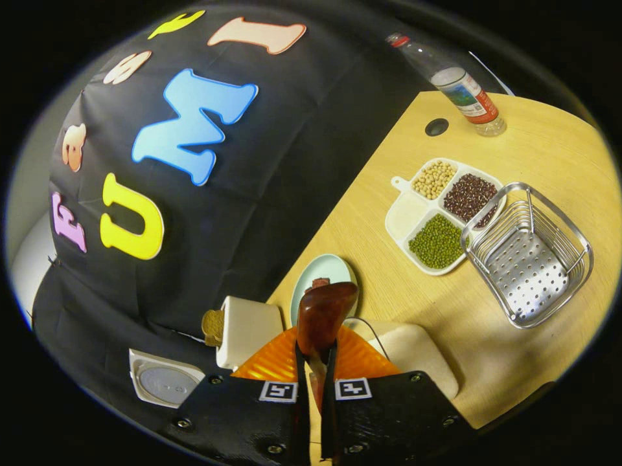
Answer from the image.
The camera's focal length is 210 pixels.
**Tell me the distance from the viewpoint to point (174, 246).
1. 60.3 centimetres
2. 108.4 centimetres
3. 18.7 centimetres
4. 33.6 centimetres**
1

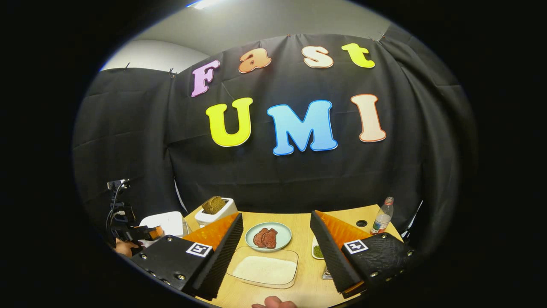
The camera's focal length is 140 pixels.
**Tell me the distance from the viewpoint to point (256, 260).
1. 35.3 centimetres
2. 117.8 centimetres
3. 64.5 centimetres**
1

